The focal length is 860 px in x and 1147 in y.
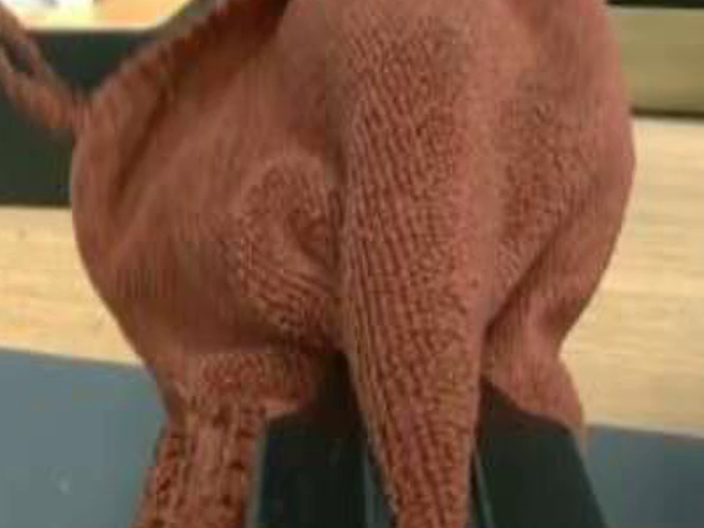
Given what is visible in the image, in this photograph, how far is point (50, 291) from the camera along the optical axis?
17.59 inches

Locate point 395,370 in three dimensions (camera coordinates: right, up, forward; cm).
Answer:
(0.6, -1.1, 11.4)

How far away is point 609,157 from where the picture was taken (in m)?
0.147

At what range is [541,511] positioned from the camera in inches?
3.94

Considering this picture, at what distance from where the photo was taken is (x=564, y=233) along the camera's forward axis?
142 mm

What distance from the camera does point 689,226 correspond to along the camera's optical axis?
1.591 feet

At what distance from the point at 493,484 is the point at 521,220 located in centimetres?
4.3

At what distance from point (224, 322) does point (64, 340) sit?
30.1 cm

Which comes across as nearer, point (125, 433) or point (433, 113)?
point (433, 113)

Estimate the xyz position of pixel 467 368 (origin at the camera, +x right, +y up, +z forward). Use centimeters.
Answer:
(1.5, -1.1, 11.5)

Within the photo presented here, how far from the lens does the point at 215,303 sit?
0.139 m

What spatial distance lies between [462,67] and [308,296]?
0.114 ft

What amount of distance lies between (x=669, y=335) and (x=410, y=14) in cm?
30.8

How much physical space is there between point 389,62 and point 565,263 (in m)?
0.038

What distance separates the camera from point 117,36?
1.547 ft

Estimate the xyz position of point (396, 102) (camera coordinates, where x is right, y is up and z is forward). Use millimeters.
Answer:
(6, 18, 131)

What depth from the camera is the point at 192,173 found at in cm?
14.6

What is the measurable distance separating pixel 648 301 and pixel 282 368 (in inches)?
13.21

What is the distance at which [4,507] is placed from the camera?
12.90 inches
